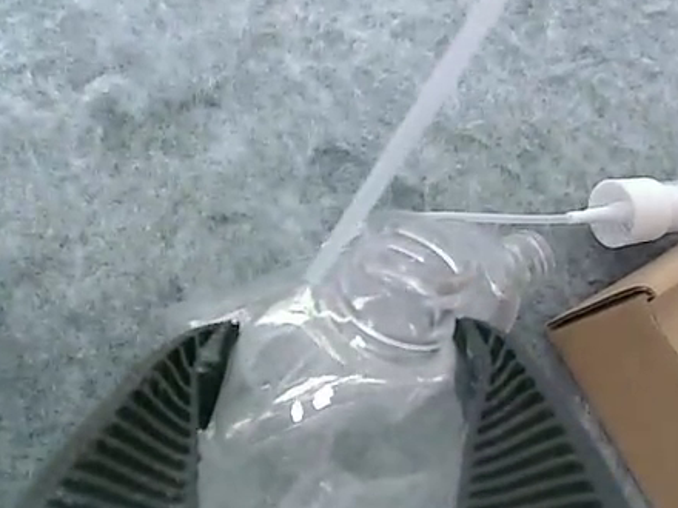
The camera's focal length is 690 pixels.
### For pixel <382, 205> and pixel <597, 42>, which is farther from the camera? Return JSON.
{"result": "pixel <597, 42>"}

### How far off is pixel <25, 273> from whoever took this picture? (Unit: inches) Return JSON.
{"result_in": 7.7}

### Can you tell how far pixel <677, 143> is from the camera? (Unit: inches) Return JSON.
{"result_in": 10.1}

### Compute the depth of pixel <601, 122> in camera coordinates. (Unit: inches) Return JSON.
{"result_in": 9.9}

